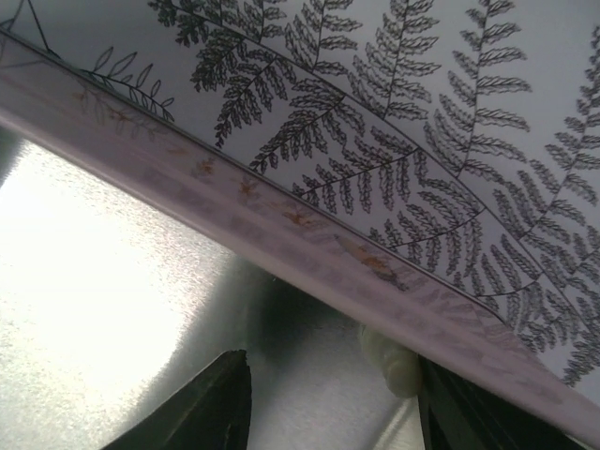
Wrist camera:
1. closest to cam between pixel (436, 21) and pixel (14, 361)? Answer in a sentence.
Checking pixel (436, 21) against pixel (14, 361), the one with less depth is pixel (436, 21).
2. I'd like to know the distance between pixel (434, 77) and pixel (14, 361). Answer in a sentence.
The estimated distance from pixel (14, 361) to pixel (434, 77) is 5.5 in.
3. From where the camera is, is pixel (546, 213) the more distant one compared to pixel (101, 427)?
No.
4. Is pixel (390, 94) more in the foreground than pixel (104, 404)?
Yes.
5. Now find how far pixel (546, 213) is from pixel (104, 404). Answer in a sentence.
Between pixel (104, 404) and pixel (546, 213), the distance is 5.4 in.
